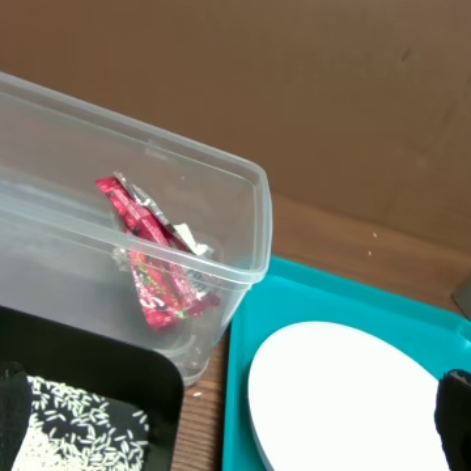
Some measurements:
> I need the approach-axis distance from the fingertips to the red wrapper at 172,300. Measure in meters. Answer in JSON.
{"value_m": 0.140}
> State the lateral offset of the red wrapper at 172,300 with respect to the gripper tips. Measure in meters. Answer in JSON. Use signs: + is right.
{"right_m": -0.037}
